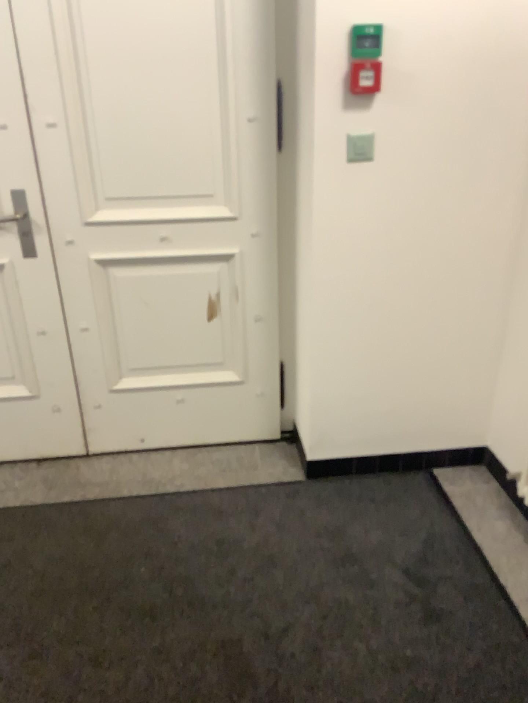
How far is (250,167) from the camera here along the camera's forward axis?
212 centimetres

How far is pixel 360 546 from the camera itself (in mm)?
2008

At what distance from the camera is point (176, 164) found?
6.89ft

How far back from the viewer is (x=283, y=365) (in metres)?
2.46

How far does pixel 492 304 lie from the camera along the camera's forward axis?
6.98 ft

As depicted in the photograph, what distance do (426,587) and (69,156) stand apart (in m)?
1.88

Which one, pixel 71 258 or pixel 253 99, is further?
pixel 71 258

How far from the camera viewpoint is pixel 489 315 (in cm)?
215

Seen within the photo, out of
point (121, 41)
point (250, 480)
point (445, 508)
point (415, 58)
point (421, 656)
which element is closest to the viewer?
point (421, 656)

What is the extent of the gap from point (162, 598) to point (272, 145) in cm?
158

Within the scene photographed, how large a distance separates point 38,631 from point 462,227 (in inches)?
73.1

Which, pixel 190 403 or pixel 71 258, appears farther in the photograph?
pixel 190 403

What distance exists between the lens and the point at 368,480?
2.34 meters

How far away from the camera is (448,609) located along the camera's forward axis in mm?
1758

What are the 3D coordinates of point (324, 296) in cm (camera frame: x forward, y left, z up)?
(207, -22, 17)

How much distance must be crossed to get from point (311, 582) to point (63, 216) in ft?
5.05

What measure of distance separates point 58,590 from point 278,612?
2.31 feet

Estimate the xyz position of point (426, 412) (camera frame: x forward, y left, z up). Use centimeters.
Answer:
(229, -64, -27)

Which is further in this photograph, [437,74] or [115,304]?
[115,304]

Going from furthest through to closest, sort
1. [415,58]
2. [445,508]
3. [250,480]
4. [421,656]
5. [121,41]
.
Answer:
[250,480]
[445,508]
[121,41]
[415,58]
[421,656]

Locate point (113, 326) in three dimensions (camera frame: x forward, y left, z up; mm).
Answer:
(2328, 600, 68)

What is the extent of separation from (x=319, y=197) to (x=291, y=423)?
104 cm

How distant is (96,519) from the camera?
7.13 feet
